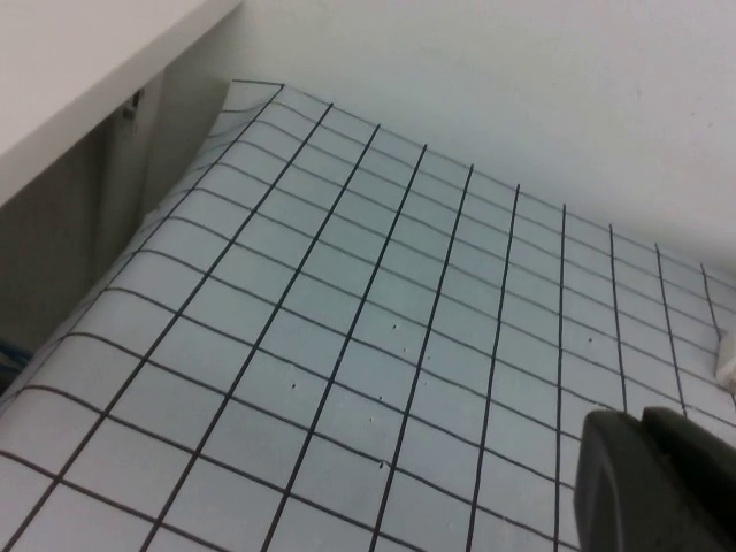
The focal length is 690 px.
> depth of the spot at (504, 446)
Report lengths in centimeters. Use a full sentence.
The z-distance from the camera to the spot at (504, 446) is 43 centimeters.
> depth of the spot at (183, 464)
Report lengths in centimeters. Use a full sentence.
The z-distance from the camera to the spot at (183, 464) is 35 centimeters.
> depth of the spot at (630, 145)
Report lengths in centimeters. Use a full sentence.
The z-distance from the camera to the spot at (630, 145) is 68 centimeters.
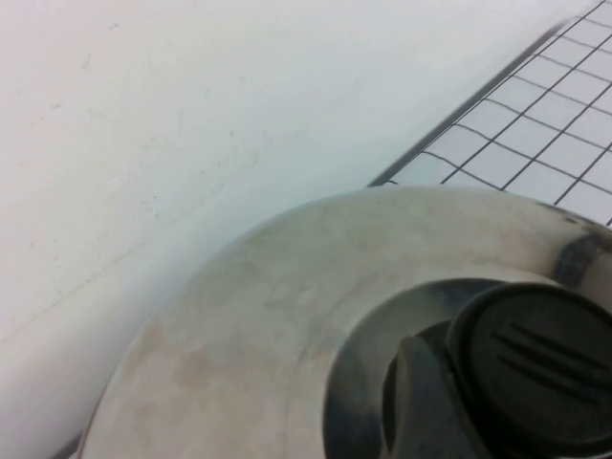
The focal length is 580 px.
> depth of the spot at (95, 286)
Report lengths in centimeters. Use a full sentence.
The z-distance from the camera to the spot at (95, 286) is 34 centimeters.
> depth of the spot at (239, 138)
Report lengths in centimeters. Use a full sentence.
The z-distance from the camera to the spot at (239, 138) is 37 centimeters.
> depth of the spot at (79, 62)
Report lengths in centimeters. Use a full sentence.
The z-distance from the camera to the spot at (79, 62) is 27 centimeters.
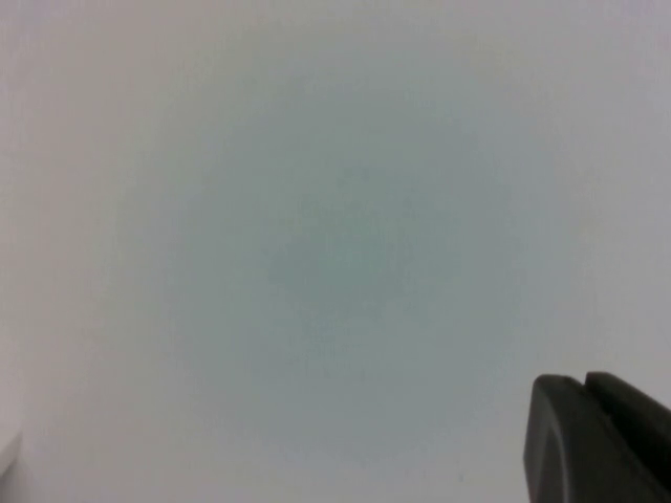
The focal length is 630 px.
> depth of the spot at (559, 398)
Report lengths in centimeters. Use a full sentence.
The z-distance from the camera to the spot at (559, 398) is 10 centimeters.
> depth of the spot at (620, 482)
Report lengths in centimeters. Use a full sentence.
The z-distance from the camera to the spot at (620, 482) is 8 centimeters.
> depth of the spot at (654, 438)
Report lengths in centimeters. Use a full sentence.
The z-distance from the camera to the spot at (654, 438) is 9 centimeters.
